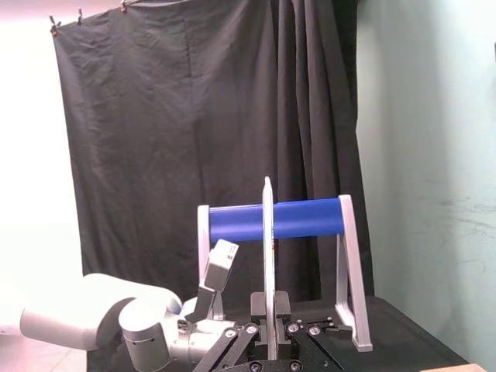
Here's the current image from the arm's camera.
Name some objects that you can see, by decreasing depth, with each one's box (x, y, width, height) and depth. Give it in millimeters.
- black curtain: [54, 0, 319, 308], 1336 mm
- blue and white rack: [198, 178, 175, 174], 554 mm

